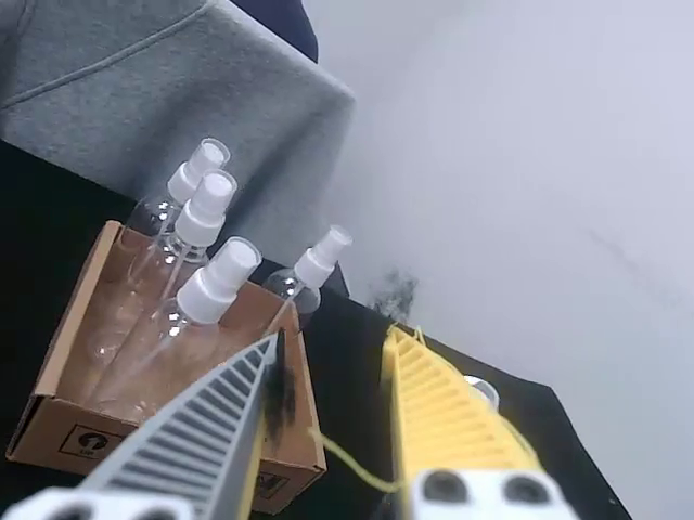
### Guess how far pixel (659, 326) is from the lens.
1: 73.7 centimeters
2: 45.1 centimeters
1

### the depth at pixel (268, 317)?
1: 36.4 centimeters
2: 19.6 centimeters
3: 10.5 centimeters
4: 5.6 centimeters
1

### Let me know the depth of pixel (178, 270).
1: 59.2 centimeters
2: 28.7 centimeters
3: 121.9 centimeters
2

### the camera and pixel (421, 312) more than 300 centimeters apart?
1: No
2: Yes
1

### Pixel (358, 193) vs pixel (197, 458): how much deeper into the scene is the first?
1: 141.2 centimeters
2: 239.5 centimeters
1

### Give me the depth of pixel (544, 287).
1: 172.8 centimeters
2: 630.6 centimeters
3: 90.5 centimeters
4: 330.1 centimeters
3

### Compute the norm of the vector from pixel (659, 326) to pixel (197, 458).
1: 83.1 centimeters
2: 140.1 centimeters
1

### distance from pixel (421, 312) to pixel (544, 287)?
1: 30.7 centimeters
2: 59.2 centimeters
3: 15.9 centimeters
1

